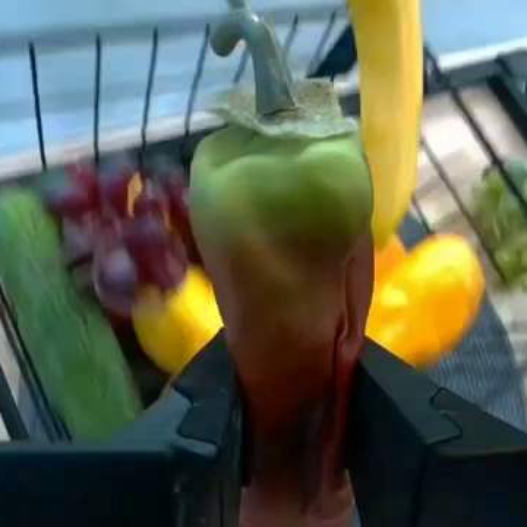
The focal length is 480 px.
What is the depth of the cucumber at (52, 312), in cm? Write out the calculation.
Actual size ≈ 3.0 cm
Endpoints: (18, 327), (84, 299)
Apparent size = √((84 - 18)² + (327 - 299)²) = 72 px
Depth = focal length × actual size / apparent size = 480 × 3.0 / 72 = 20.0 cm
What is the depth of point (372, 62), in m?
0.274
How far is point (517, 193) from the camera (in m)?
0.392
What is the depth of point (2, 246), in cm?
20.1
